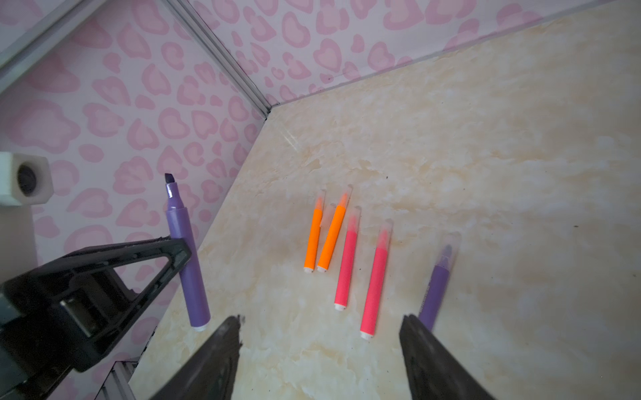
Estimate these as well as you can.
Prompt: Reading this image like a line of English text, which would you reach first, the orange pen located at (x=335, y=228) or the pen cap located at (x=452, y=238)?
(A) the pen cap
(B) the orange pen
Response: (B) the orange pen

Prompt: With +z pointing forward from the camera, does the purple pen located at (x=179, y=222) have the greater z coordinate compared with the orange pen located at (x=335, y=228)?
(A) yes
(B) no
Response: (B) no

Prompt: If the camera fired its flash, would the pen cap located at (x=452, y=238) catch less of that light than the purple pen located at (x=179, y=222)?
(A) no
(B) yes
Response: (B) yes

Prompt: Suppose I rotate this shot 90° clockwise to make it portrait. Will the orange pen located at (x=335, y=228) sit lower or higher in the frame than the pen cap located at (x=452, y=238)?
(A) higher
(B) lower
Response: (A) higher

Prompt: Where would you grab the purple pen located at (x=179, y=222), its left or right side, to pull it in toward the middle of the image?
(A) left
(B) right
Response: (B) right

